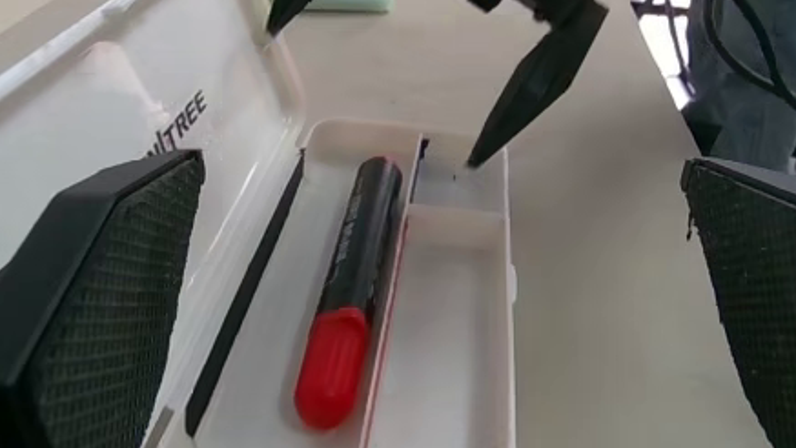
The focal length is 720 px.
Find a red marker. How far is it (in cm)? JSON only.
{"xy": [343, 323], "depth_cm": 21.4}
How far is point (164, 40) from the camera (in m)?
0.22
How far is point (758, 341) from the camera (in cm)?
8.2
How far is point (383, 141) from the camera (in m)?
0.32
